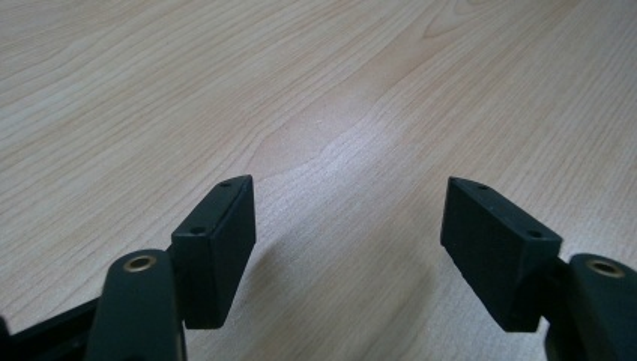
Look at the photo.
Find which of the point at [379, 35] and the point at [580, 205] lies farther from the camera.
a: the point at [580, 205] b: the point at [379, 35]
b: the point at [379, 35]
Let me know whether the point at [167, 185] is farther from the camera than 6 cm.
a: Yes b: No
a: Yes
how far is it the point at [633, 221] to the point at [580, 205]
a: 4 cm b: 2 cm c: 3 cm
b: 2 cm
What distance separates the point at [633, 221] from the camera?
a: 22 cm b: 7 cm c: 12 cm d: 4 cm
c: 12 cm
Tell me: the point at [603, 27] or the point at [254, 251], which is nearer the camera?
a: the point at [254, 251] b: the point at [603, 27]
a: the point at [254, 251]
